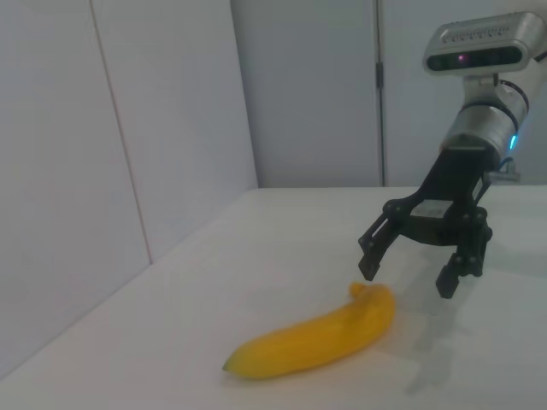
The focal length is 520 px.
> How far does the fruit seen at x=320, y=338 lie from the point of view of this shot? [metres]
0.444 m
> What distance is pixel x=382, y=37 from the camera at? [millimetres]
827 mm
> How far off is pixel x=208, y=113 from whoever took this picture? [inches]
32.4 in
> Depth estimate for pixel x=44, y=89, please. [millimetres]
522 mm
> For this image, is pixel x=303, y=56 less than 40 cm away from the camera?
No
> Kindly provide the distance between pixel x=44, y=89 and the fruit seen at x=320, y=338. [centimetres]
36.1 cm
